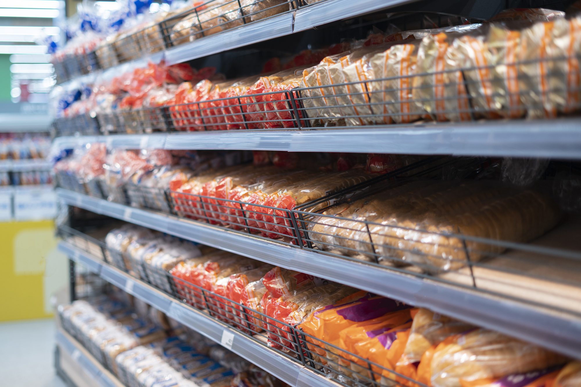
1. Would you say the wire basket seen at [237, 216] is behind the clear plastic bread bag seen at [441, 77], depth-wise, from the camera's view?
yes
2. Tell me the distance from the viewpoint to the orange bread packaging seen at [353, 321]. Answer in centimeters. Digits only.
162.1
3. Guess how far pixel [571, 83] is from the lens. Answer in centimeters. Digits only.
118.4
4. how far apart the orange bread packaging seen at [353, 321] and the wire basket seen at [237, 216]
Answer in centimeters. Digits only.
47.0
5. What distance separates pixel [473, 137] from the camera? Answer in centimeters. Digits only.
127.8
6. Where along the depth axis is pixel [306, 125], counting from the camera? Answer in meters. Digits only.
1.705
